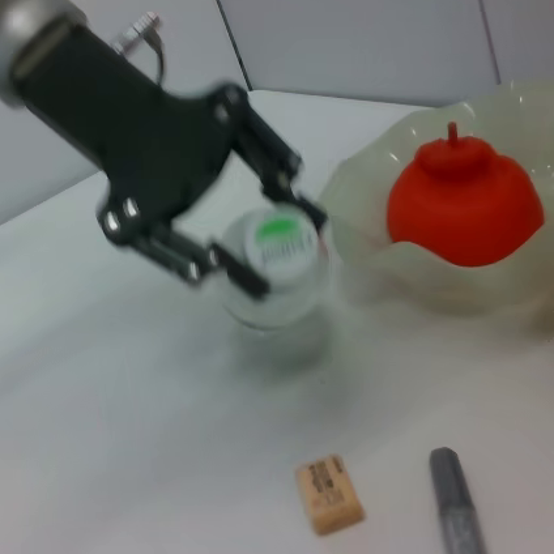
1. As a diptych made by cutting this image in two, which panel omits the pale green scalloped bowl at pixel <541, 124>, right or left?
Left.
2. Sliding the camera sideways to centre the pale green scalloped bowl at pixel <541, 124>, which way should it move, left or right?
Right.
